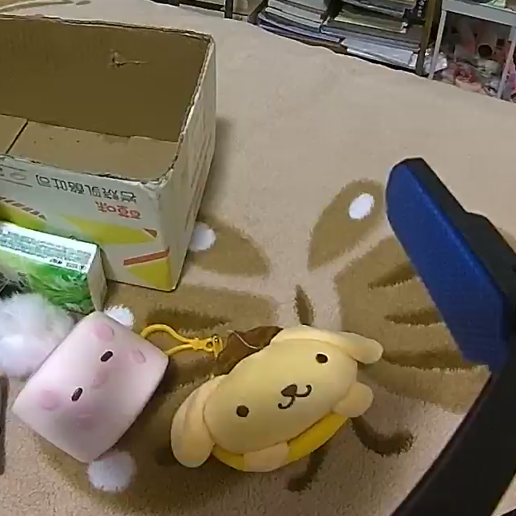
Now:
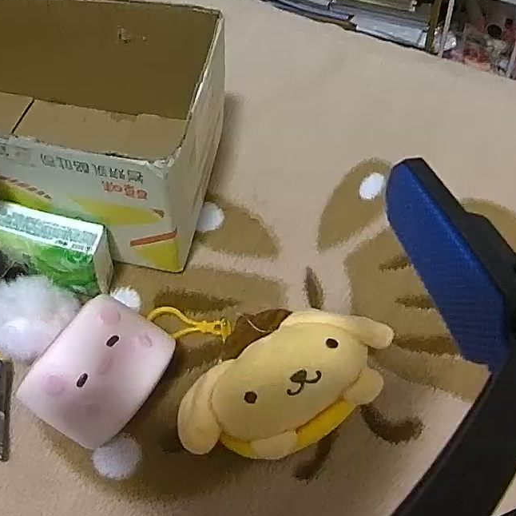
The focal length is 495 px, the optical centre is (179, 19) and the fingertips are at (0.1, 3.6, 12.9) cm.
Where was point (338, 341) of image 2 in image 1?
[328, 356]
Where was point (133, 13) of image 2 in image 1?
[126, 37]
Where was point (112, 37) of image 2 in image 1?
[105, 61]
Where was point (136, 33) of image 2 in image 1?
[129, 57]
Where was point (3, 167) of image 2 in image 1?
out of view
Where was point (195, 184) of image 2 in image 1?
[187, 204]
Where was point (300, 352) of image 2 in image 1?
[291, 367]
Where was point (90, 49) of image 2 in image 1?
[84, 72]
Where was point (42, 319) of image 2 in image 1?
[37, 335]
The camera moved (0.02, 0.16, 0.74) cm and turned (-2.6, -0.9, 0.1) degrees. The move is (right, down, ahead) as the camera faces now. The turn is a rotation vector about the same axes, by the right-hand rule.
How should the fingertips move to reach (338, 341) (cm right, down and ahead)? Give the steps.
Match in image 1: (328, 356)
Lens distortion: too large to triangulate
Depth ≈ 19.5 cm
Right of the camera ≈ 7.8 cm
Down from the camera ≈ 15.7 cm
Offset = (right, down, depth) − fingertips = (7.8, 15.7, 19.5) − (0.1, 3.6, 12.9) = (7.7, 12.1, 6.6) cm
Between the fingers? no
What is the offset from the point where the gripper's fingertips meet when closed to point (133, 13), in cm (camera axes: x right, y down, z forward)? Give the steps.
Match in image 1: (126, 37)
Lens distortion: small
Without the rotation = (126, 37) rotated by (2.6, 0.9, -0.1) degrees = (134, 15)
Shift in y = 15 − 13 = 2 px, too small to triangulate
Depth ≈ 35.8 cm
Right of the camera = (x − centre x) × depth / focal length = (133 − 179) × 35.8 / 495 = -3.3 cm
Down from the camera = (y − centre y) × depth / focal length = (13 − 19) × 35.8 / 495 = -0.4 cm
Offset = (right, down, depth) − fingertips = (-3.3, -0.4, 35.8) − (0.1, 3.6, 12.9) = (-3.4, -4.0, 22.9) cm
Between the fingers? no
